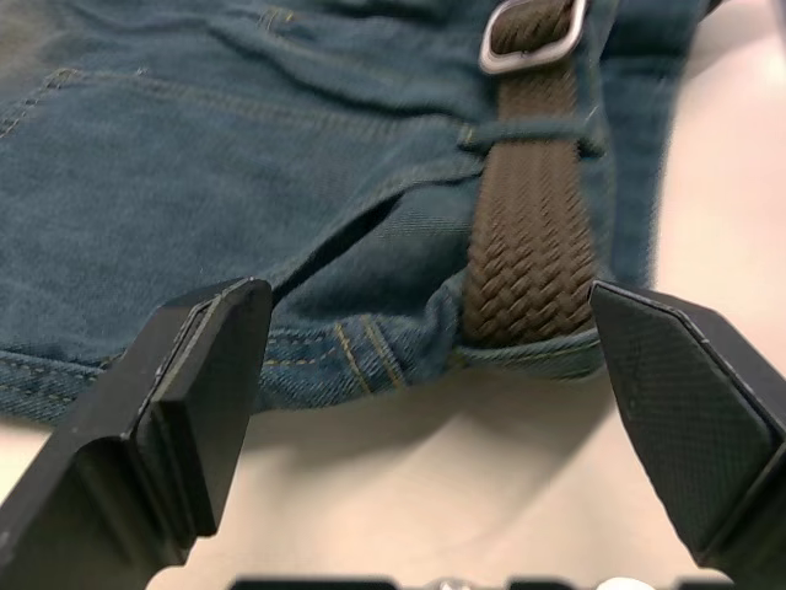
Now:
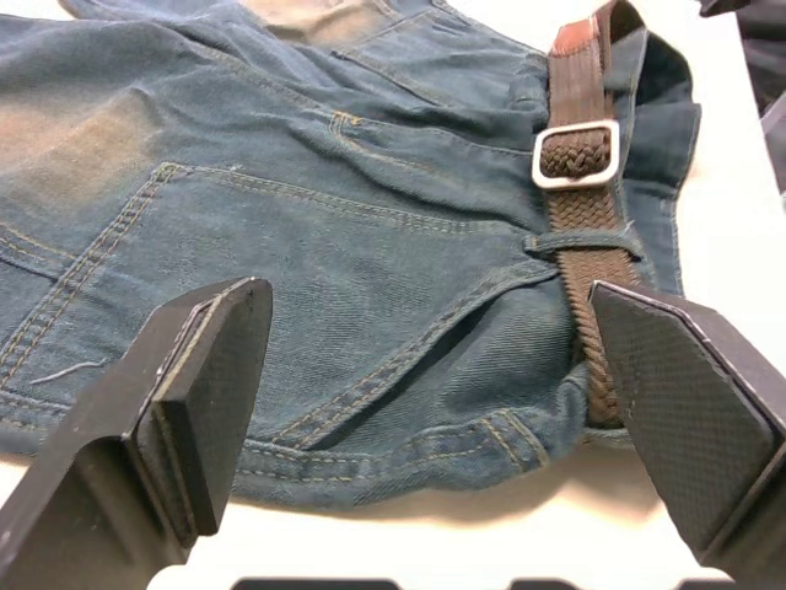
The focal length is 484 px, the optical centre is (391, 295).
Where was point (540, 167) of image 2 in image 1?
[491, 45]
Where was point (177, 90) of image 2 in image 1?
out of view
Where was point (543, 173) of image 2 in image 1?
[493, 52]
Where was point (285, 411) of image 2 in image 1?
hidden
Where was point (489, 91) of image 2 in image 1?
out of view
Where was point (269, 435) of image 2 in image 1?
hidden
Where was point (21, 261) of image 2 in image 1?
out of view
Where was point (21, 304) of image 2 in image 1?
out of view
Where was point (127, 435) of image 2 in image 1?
on the gripper
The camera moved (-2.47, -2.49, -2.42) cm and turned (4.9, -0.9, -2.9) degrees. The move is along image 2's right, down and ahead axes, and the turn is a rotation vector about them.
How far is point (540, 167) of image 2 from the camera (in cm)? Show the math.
Same point in image 1: (491, 45)
Lens distortion: small
Without the rotation = (491, 45) rotated by (-4.9, 0.9, 2.9) degrees = (506, 100)
Disparity in y = 100 − 167 = -67 px
Pixels from centre = 100 − 295 = -195 px
Depth = (focal length × move down − pixels from centre × move ahead) ÷ disparity = (484 × (-2.49) − (-195) × (-2.42)) ÷ (-67) = (-1205.16 − 471.9) ÷ (-67) = -1677.06 ÷ (-67) = 25.0 cm
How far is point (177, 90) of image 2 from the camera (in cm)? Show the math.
Same point in image 1: out of view, so can't triangulate
Estimated depth ≈ 31.8 cm
